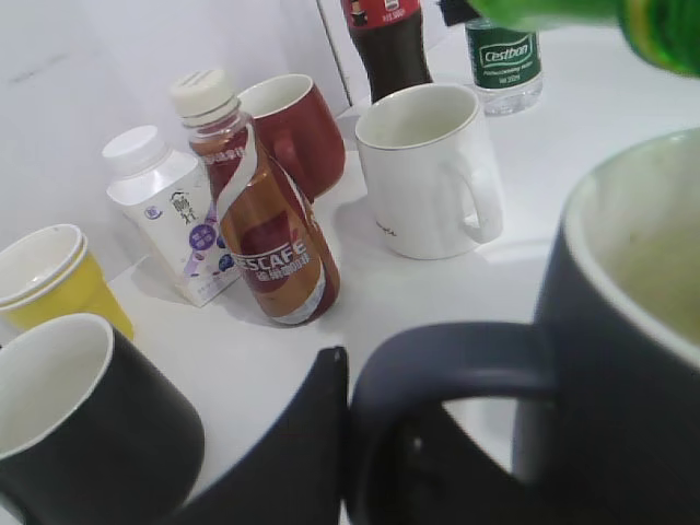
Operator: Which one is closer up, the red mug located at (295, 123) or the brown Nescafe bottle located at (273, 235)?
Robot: The brown Nescafe bottle
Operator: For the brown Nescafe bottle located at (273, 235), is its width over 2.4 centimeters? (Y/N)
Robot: Y
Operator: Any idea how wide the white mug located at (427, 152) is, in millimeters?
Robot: 82 millimeters
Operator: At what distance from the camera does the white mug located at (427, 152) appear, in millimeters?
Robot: 314 millimeters
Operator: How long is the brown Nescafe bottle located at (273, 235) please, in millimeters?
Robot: 161 millimeters
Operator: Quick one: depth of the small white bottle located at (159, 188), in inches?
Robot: 13.9 inches
